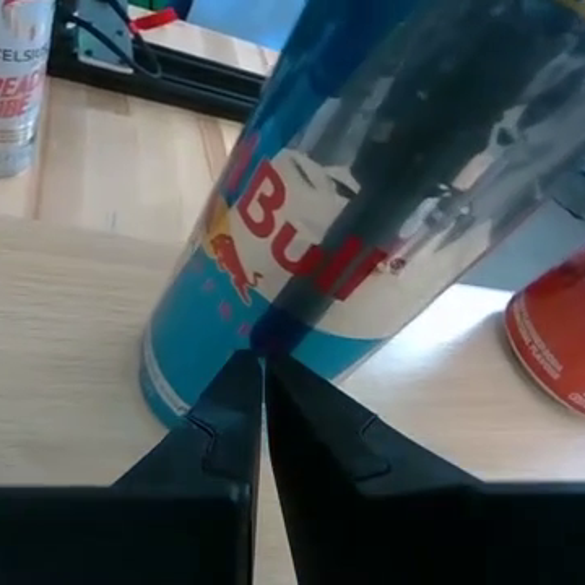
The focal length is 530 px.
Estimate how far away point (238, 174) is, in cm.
10.3
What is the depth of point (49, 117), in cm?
44.1
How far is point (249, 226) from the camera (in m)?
0.10
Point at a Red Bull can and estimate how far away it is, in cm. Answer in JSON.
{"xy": [441, 99], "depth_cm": 7.7}
